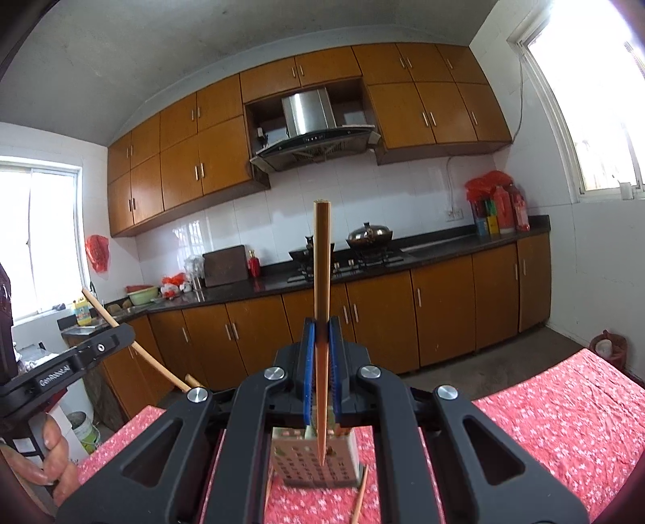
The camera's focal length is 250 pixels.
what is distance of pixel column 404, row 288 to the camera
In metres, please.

It's 1.36 m away.

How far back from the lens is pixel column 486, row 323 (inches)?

Approximately 53 in.

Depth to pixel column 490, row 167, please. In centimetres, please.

Roughly 173 cm.

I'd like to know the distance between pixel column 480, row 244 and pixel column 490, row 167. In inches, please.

I'd say 39 in.

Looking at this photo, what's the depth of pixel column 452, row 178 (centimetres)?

178 cm or so.

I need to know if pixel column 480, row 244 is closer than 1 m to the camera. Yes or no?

No.

